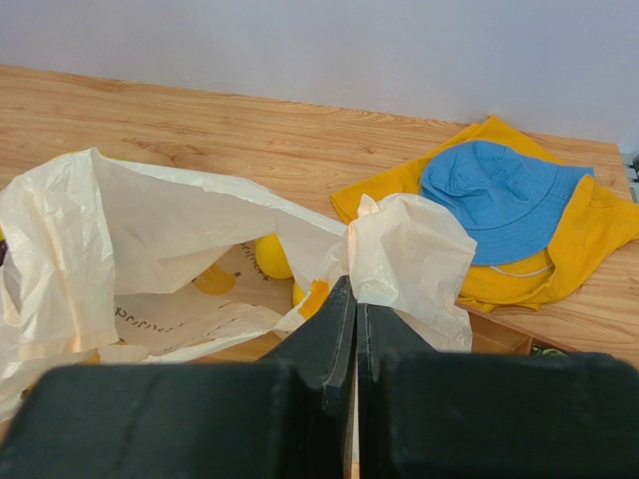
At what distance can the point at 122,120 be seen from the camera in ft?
2.270

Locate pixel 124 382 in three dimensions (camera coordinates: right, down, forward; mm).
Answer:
(-15, 11, 35)

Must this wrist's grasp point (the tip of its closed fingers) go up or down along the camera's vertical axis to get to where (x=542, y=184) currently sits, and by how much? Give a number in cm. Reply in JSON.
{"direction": "up", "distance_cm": 9.3}

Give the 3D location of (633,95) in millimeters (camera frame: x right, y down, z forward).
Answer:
(454, -209, 578)

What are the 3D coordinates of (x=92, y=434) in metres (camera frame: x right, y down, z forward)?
(-0.016, 0.014, 0.033)

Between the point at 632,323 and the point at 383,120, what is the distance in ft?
1.477

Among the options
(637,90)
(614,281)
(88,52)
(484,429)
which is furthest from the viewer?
(88,52)

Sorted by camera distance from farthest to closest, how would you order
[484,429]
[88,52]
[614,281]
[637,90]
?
[88,52] > [637,90] > [614,281] > [484,429]

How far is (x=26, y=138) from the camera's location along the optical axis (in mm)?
672

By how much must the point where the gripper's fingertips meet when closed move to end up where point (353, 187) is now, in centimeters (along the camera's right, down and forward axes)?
(3.6, -9.0, 45.2)

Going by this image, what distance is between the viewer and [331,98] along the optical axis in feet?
2.264

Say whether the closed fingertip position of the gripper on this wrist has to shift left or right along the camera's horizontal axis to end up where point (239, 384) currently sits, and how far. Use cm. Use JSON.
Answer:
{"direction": "left", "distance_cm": 1.9}

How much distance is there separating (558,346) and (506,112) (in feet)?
1.258

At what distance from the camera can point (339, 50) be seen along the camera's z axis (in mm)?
619

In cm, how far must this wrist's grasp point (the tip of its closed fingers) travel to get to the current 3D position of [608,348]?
47.5

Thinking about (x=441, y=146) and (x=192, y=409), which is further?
(x=441, y=146)

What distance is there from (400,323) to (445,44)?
1.908 feet

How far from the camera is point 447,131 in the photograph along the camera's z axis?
2.197 ft

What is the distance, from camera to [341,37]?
60.1 centimetres

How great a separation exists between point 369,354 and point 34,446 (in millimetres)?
56

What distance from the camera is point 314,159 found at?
0.642m

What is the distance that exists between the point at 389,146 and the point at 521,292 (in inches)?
11.52

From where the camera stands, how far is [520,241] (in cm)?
53.6

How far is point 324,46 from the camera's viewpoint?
618mm

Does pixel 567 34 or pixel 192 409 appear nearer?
pixel 192 409

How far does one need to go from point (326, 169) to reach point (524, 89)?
0.316 m

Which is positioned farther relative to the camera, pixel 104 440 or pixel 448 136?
pixel 448 136
